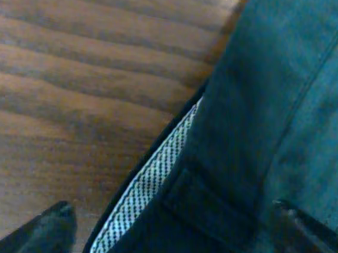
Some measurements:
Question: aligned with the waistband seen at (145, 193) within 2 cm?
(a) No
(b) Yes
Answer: (b)

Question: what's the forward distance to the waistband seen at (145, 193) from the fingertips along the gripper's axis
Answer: 0.8 cm.

